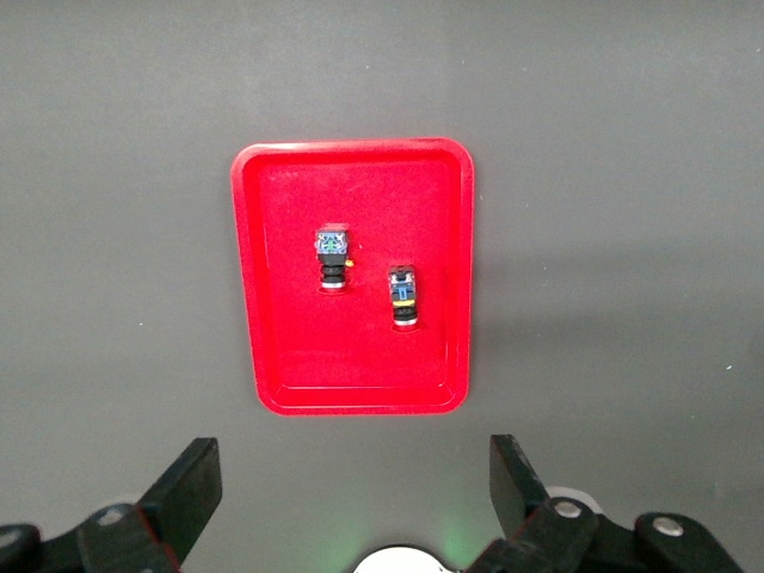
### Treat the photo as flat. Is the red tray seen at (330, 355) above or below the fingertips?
Above.

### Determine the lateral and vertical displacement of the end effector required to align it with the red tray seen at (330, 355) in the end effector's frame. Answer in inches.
2.4 in to the left; 2.2 in down.

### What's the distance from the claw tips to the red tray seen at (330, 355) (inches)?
17.1 in.

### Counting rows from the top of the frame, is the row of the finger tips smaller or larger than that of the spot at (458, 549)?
Smaller.

